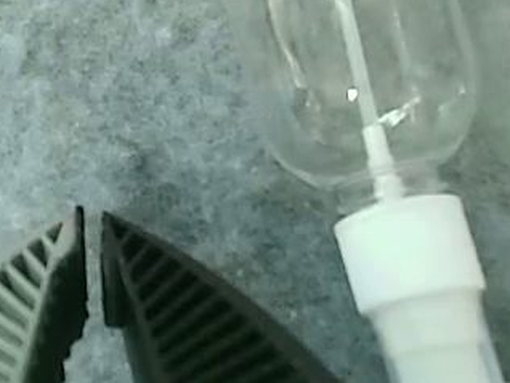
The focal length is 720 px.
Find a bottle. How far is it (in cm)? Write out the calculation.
Position in the image: (358, 63)
Endpoints: (258, 122), (474, 66)
Size in pixels = √((474 - 258)² + (122 - 66)²) = 223 px
Real size ≈ 4.6 cm
Distance = focal length × real size / size in pixels = 720 × 4.6 / 223 = 14.9 cm
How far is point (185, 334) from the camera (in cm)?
10.2
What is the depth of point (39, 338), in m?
0.102
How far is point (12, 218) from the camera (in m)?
0.161
